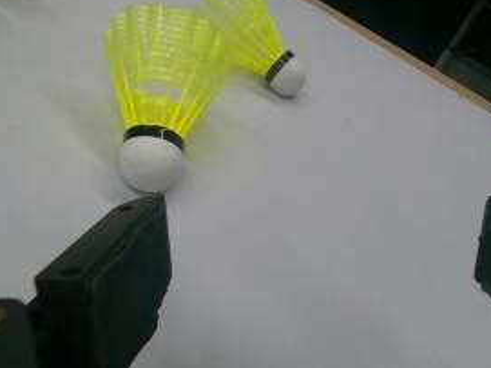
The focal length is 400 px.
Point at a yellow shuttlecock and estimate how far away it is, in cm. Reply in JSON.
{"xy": [169, 49], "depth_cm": 17.8}
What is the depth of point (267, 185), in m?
0.21
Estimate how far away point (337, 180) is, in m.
0.23
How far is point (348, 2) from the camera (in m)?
1.58
